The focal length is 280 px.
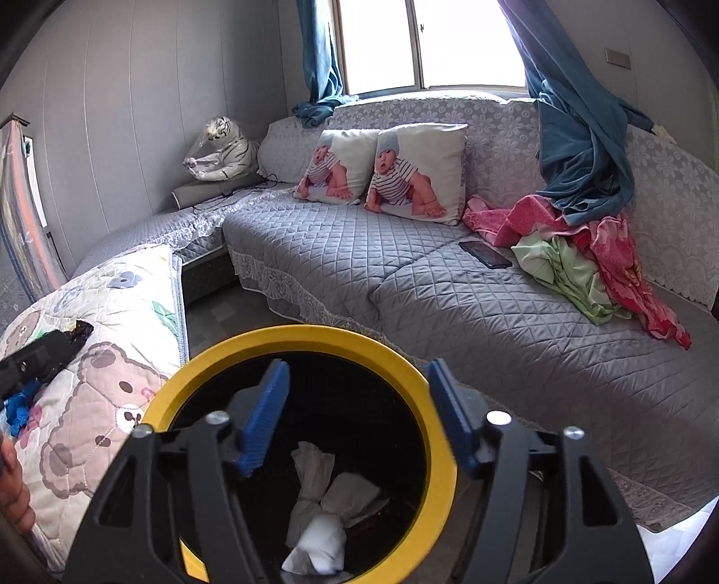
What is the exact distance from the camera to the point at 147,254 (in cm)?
49.7

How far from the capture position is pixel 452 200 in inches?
32.89

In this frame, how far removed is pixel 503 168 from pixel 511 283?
522mm

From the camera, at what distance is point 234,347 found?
0.870ft

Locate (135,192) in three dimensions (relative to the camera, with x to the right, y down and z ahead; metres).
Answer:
(-1.694, -0.754, 1.468)

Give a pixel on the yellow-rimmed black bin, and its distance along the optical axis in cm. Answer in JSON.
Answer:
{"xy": [443, 454], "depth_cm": 16.1}

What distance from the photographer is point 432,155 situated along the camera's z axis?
2.701 ft

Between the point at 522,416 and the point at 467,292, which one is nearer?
the point at 522,416

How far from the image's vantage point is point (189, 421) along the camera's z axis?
0.719 ft

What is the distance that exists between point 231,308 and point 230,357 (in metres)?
1.10

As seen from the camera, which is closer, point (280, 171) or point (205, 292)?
point (205, 292)

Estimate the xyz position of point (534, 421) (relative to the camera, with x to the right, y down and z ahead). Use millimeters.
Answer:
(286, 212, 349)

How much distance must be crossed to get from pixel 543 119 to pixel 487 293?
0.63 metres

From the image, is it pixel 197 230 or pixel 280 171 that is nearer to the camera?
pixel 197 230

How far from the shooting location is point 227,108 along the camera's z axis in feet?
5.62

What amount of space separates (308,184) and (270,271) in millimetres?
549

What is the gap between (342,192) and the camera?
3.565 ft

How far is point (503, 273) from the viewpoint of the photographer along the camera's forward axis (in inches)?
20.99
